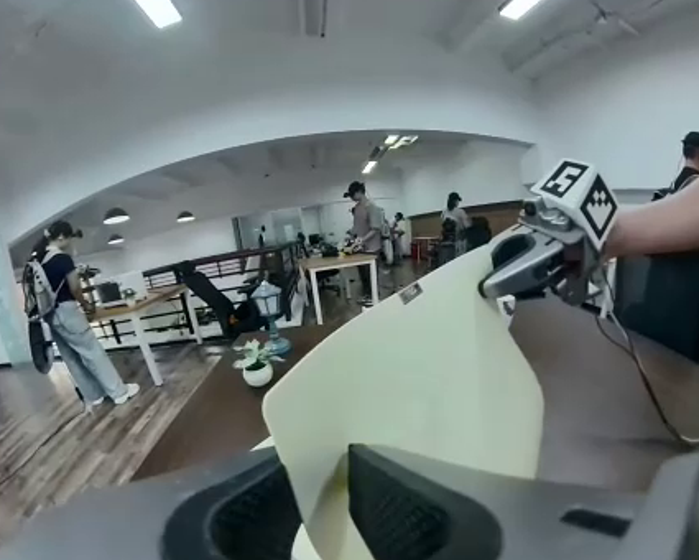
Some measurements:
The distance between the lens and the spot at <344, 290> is 4.0 m.
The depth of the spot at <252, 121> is 2.3 m.
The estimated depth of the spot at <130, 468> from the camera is 0.8 m.
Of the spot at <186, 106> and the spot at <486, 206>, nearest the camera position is the spot at <186, 106>.
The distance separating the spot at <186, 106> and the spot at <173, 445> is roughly 3.2 m.
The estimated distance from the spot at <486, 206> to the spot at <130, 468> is 5.4 m.
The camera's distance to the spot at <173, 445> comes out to 0.3 m.
